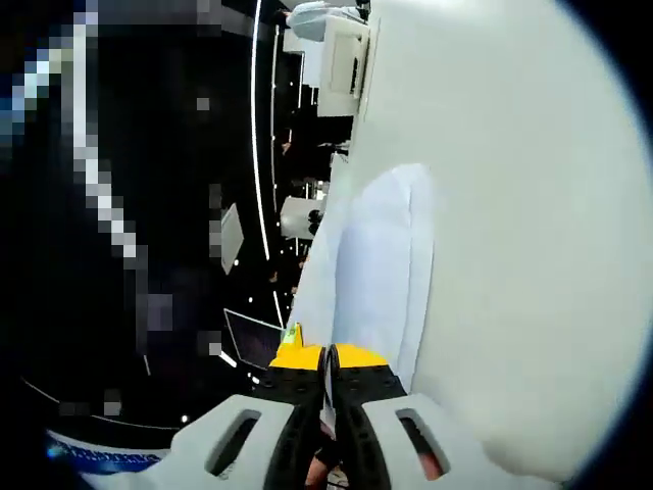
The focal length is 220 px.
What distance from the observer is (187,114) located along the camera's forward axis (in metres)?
2.051

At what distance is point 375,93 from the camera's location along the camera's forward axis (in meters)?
0.284

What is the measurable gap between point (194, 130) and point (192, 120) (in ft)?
0.496

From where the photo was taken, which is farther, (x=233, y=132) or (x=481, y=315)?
(x=233, y=132)

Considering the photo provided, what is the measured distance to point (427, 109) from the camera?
0.094 metres

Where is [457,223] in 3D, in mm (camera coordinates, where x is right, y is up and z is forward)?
(47, 9, 68)

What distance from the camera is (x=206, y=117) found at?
2.463 metres

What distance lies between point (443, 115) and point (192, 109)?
3.391 meters

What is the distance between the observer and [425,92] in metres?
0.091

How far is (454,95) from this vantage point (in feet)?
0.205

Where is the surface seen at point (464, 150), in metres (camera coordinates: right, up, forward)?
(0.051, 0.036, 0.062)

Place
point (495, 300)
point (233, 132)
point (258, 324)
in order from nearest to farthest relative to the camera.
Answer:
point (495, 300), point (258, 324), point (233, 132)

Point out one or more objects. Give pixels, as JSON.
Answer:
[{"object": "paper", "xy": [380, 265]}]

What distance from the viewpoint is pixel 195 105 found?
6.980 ft

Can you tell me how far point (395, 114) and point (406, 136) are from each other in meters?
0.053

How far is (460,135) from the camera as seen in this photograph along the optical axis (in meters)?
0.063

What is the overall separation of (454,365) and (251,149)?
14.865 feet

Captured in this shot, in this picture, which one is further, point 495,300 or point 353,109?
point 353,109
